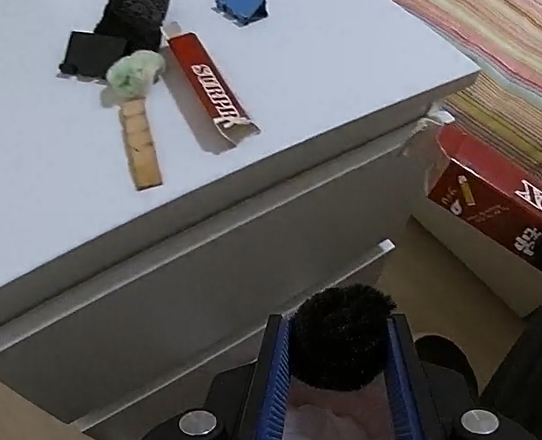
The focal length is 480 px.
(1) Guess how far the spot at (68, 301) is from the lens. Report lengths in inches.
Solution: The spot at (68, 301) sits about 8.7 inches away.
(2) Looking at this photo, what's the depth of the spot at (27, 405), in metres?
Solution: Looks like 0.590 metres.
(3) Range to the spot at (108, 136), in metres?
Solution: 0.225 metres, roughly.
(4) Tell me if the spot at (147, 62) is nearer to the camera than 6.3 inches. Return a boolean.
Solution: false
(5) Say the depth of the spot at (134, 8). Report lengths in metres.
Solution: Approximately 0.239 metres.
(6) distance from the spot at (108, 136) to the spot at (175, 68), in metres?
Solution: About 0.059 metres, straight-line.
